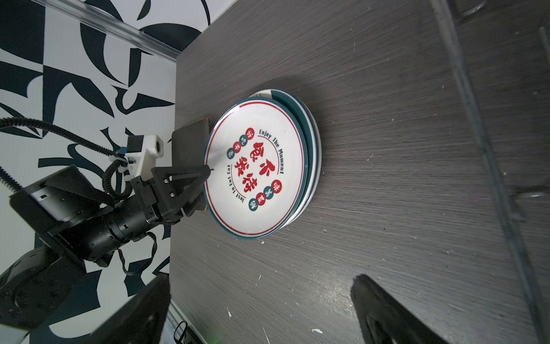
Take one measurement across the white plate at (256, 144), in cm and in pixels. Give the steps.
Actual span ≈ 19.2 cm
Edges: (256, 98), (256, 237)
Span in the image = 237 - 98 = 139 px
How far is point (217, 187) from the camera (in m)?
0.346
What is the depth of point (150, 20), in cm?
52.6
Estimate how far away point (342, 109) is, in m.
0.244
